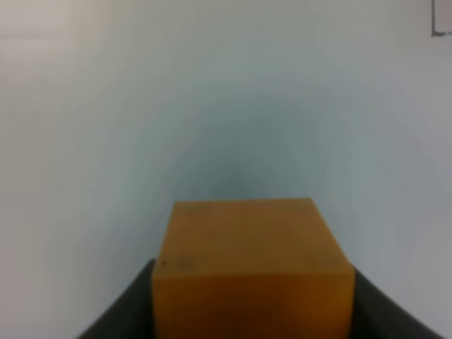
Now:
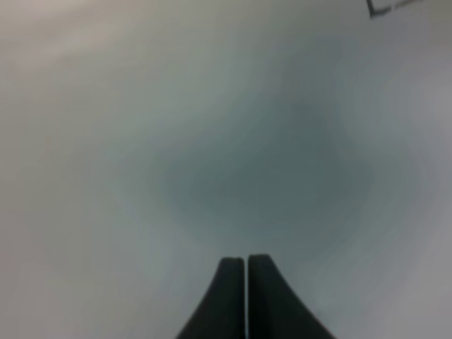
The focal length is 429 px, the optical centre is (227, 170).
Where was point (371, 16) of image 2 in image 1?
[432, 37]
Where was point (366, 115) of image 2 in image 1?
[411, 110]
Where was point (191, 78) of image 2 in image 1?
[302, 34]
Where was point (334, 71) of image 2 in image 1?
[399, 67]
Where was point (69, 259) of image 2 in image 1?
[151, 157]
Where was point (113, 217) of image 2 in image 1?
[202, 130]
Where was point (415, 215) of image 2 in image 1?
[424, 207]
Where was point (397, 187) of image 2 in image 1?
[417, 178]
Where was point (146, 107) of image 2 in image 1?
[262, 45]
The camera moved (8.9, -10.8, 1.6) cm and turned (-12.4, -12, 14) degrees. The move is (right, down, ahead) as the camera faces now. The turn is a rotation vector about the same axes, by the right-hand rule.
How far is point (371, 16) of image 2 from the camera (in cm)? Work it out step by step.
Match in image 1: (432, 37)
Lens distortion: small
With the camera's turn undone = (432, 37) rotated by (12.4, 12, -14) degrees = (527, -175)
Disparity in y = -175 − 16 = -191 px
Pixels from centre = -175 − 170 = -345 px
Depth = (focal length × move down − pixels from centre × move ahead) ÷ disparity = (429 × (-10.8) − (-345) × 1.6) ÷ (-191) = (-4633.2 − (-552)) ÷ (-191) = -4081.2 ÷ (-191) = 21.4 cm
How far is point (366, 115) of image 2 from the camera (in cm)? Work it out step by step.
Match in image 1: (411, 110)
Lens distortion: small
With the camera's turn undone = (411, 110) rotated by (12.4, 12, -14) degrees = (510, -68)
Disparity in y = -68 − 115 = -183 px
Pixels from centre = -68 − 170 = -238 px
Depth = (focal length × move down − pixels from centre × move ahead) ÷ disparity = (429 × (-10.8) − (-238) × 1.6) ÷ (-183) = (-4633.2 − (-380.8)) ÷ (-183) = -4252.4 ÷ (-183) = 23.2 cm
